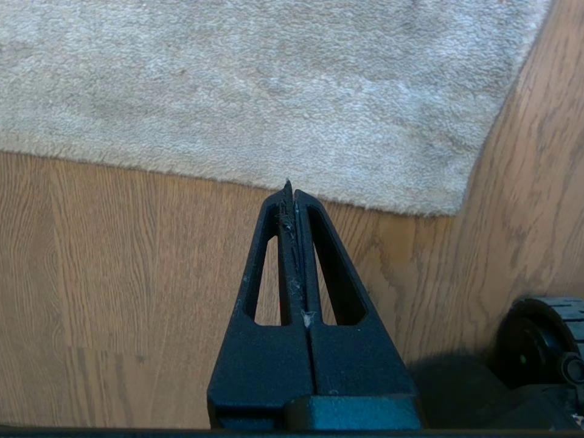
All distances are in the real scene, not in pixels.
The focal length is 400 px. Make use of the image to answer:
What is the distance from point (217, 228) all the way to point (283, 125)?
0.493ft

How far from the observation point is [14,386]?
0.570 meters

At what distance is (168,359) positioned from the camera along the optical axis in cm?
56.1

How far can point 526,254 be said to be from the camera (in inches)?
20.52

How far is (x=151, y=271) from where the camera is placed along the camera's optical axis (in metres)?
0.504

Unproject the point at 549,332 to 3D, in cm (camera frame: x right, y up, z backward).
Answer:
(29.3, -13.0, -47.4)

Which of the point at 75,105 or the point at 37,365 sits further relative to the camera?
the point at 37,365

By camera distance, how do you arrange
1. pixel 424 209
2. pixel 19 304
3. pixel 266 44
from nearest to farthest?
pixel 266 44
pixel 424 209
pixel 19 304

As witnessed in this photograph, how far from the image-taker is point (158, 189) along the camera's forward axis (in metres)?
0.461

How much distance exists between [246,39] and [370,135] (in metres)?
0.160

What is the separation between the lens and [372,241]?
1.655 ft

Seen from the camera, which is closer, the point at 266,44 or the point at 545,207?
the point at 266,44

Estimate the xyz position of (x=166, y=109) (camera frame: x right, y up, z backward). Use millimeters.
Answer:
(-135, 117, -418)

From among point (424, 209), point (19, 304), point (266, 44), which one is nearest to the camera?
point (266, 44)

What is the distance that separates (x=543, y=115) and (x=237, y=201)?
0.351m

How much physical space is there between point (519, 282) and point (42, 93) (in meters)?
0.617

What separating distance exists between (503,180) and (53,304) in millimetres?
599

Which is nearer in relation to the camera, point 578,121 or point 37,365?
point 578,121

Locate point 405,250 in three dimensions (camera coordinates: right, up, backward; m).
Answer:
(0.141, -0.040, -0.511)

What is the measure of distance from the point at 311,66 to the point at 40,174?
337 mm

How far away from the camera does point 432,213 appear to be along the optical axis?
460 millimetres

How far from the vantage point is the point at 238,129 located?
43.0 cm

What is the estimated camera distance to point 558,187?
1.601ft
